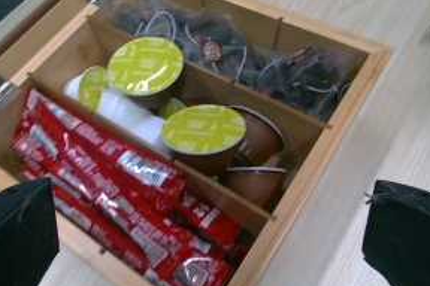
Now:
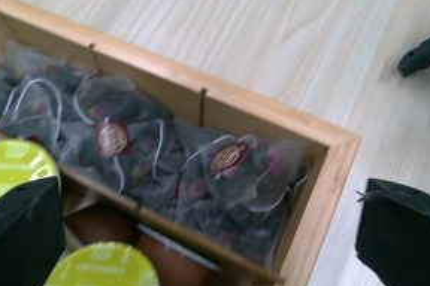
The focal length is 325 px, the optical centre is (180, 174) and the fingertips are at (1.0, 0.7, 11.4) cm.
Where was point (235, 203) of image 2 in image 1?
[299, 83]
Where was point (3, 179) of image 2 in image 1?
[147, 56]
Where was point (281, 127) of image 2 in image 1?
[335, 41]
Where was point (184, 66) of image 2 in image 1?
[268, 4]
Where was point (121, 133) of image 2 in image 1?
[218, 49]
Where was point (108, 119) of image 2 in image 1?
[210, 38]
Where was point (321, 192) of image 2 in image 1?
[362, 79]
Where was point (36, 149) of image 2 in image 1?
[168, 42]
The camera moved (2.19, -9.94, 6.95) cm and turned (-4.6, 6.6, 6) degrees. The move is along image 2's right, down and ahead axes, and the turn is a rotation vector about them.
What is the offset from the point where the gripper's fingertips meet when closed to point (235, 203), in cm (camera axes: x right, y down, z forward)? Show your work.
Same point in image 1: (299, 83)
Lens distortion: small
Corrected for the turn = (299, 83) rotated by (4.6, -6.6, -6) degrees = (249, 48)
Disparity in y = 48 − 203 = -155 px
Pixels from centre = 48 − 174 = -126 px
Depth = (focal length × move down − pixels from centre × move ahead) ÷ disparity = (325 × (-9.94) − (-126) × 6.95) ÷ (-155) = (-3230.5 − (-875.7)) ÷ (-155) = -2354.8 ÷ (-155) = 15.2 cm
Right of the camera = (x − centre x) × depth ÷ focal length = (235 − 180) × 15.2 ÷ 325 = 2.6 cm
Down from the camera = (y − centre y) × depth ÷ focal length = (203 − 174) × 15.2 ÷ 325 = 1.4 cm
Offset = (right, down, depth) − fingertips = (2.6, 1.4, 15.2) − (1.0, 0.7, 11.4) = (1.6, 0.7, 3.8) cm
Between the fingers? no
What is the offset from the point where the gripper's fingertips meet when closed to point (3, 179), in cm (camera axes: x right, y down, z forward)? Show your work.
Same point in image 1: (147, 56)
Lens distortion: small
Corrected for the turn = (147, 56) rotated by (4.6, -6.6, -6) degrees = (92, 29)
Disparity in y = 29 − 179 = -150 px
Pixels from centre = 29 − 174 = -145 px
Depth = (focal length × move down − pixels from centre × move ahead) ÷ disparity = (325 × (-9.94) − (-145) × 6.95) ÷ (-150) = (-3230.5 − (-1007.75)) ÷ (-150) = -2222.75 ÷ (-150) = 14.8 cm
Right of the camera = (x − centre x) × depth ÷ focal length = (3 − 180) × 14.8 ÷ 325 = -8.1 cm
Down from the camera = (y − centre y) × depth ÷ focal length = (179 − 174) × 14.8 ÷ 325 = 0.2 cm
Offset = (right, down, depth) − fingertips = (-8.1, 0.2, 14.8) − (1.0, 0.7, 11.4) = (-9.1, -0.5, 3.4) cm
Between the fingers? no
